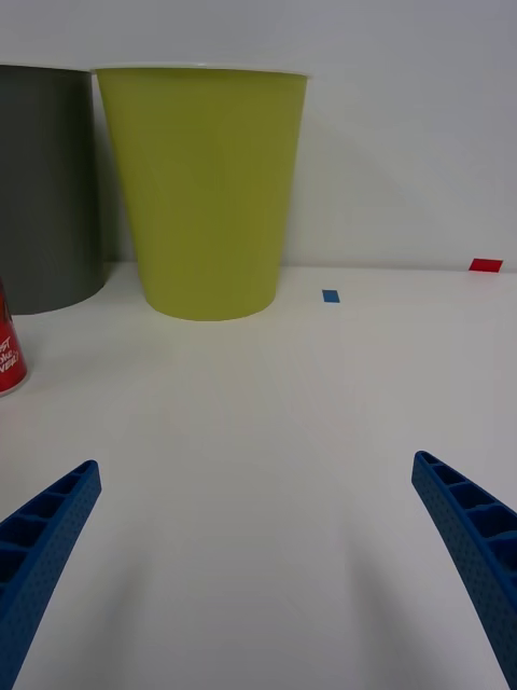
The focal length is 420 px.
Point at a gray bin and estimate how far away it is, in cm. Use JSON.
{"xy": [49, 202], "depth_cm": 40.9}
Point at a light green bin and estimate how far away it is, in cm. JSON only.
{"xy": [205, 180], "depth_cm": 36.9}
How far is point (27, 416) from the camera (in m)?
0.31
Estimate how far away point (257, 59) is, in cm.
48.1
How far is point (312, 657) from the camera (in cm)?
18.3
